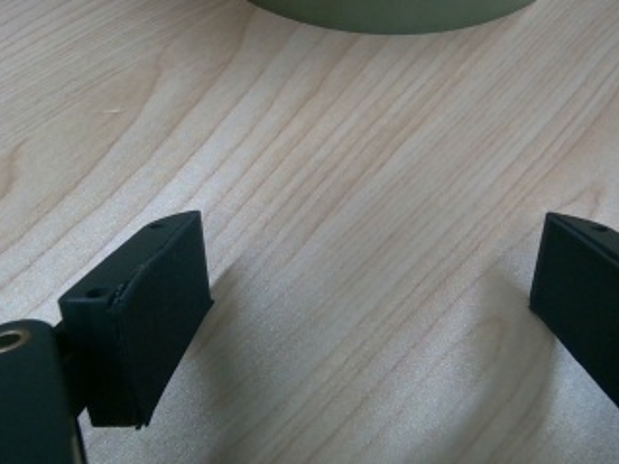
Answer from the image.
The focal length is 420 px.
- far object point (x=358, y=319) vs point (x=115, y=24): Point (x=115, y=24)
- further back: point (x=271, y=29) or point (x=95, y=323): Point (x=271, y=29)
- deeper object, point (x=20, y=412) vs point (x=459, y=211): Point (x=459, y=211)
